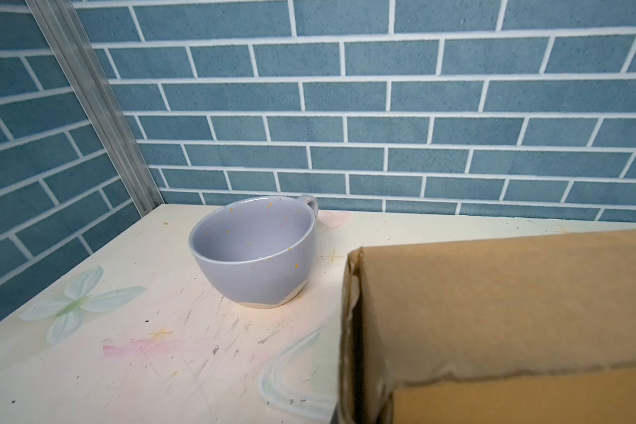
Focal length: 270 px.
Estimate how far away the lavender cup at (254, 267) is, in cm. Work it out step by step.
True size ≈ 12.2 cm
Endpoints: (252, 198), (256, 307)
Size in pixels = √((256 - 252)² + (307 - 198)²) = 109 px
Depth = focal length × true size / size in pixels = 270 × 12.2 / 109 = 30.2 cm
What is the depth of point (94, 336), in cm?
27.2
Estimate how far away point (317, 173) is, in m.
0.46
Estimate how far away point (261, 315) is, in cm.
28.8
